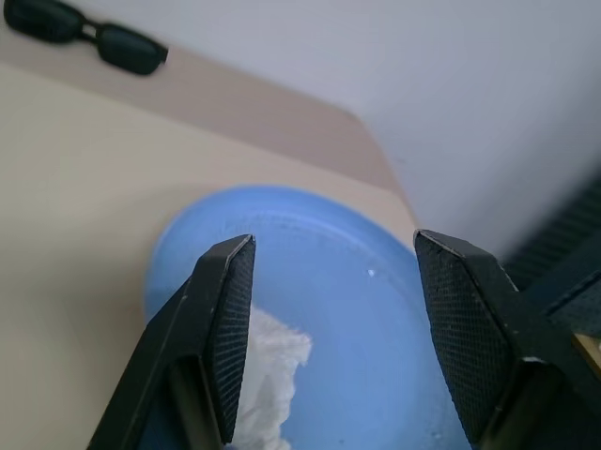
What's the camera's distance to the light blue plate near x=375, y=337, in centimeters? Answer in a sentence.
The estimated depth of the light blue plate near x=375, y=337 from the camera is 23.0 cm.
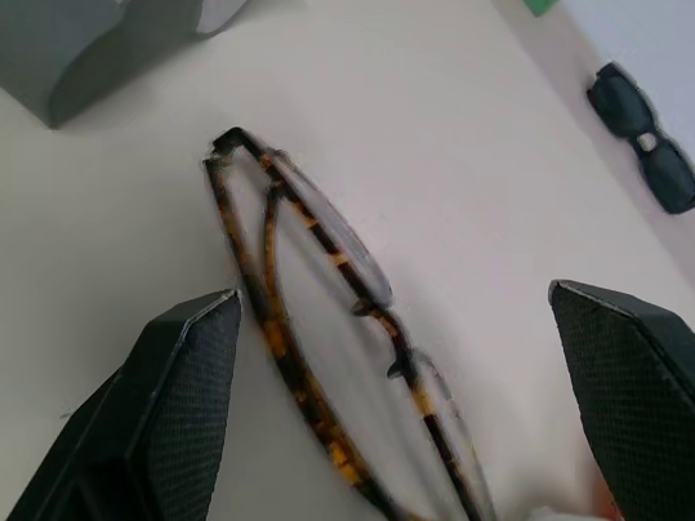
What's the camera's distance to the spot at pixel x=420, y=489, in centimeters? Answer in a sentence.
The estimated depth of the spot at pixel x=420, y=489 from the camera is 14.3 cm.
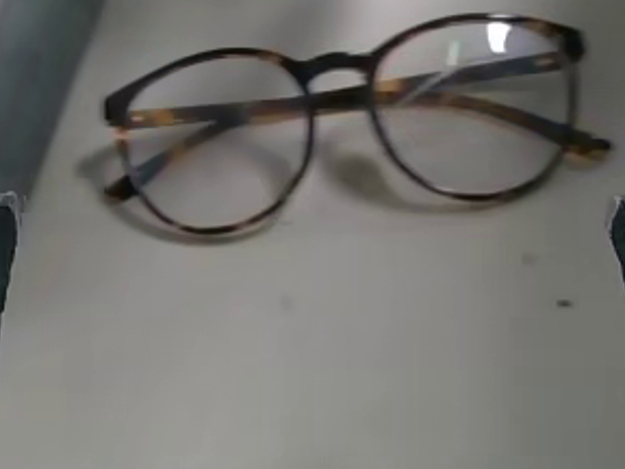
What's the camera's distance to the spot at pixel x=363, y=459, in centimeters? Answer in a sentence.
The estimated depth of the spot at pixel x=363, y=459 from the camera is 17.9 cm.
